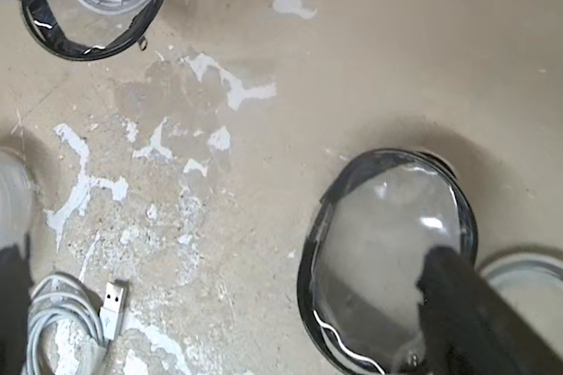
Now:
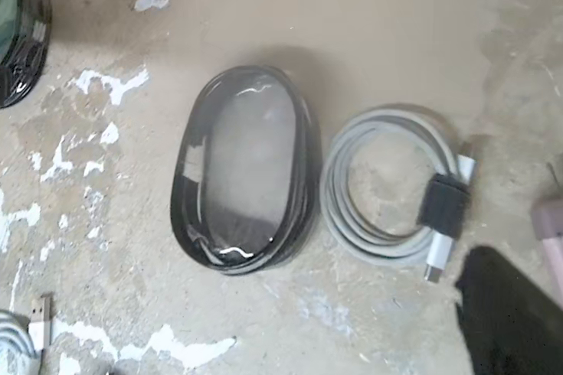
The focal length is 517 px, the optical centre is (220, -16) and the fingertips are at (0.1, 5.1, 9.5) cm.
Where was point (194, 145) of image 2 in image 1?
[329, 204]
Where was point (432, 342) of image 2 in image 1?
out of view
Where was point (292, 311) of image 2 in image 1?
out of view
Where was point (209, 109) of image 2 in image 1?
[357, 176]
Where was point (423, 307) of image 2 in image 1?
out of view
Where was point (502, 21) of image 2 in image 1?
out of view
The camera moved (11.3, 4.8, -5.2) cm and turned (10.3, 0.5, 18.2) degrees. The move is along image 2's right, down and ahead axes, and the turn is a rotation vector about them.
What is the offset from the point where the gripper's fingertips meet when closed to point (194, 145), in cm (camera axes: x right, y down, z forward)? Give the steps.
Match in image 1: (329, 204)
Lens distortion: small
Corrected for the turn = (329, 204) rotated by (-10.3, -0.5, -18.2) degrees = (419, 271)
Shift in x = 419 - 194 = 225 px
Pixels from centre = 419 - 220 = 199 px
Depth = (focal length * move right - pixels from centre * move ahead) / shift = (517 * 11.3 - 199 * (-5.2)) / 225 = (5842.1 - (-1034.8)) / 225 = 6876.9 / 225 = 30.6 cm
Right of the camera ≈ -1.5 cm
Down from the camera ≈ 8.9 cm
From the fingertips = (right, down, depth) - fingertips = (-1.5, 8.9, 30.6) - (0.1, 5.1, 9.5) = (-1.6, 3.8, 21.1) cm
Between the fingers? no
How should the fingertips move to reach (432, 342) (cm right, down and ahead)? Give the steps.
Match in image 1: out of view, so can't triangulate
Depth ≈ 24.4 cm
Right of the camera ≈ 10.0 cm
Down from the camera ≈ 15.8 cm
From the fingertips = (right, down, depth) - fingertips = (10.0, 15.8, 24.4) - (0.1, 5.1, 9.5) = (9.9, 10.7, 14.9) cm
Between the fingers? no
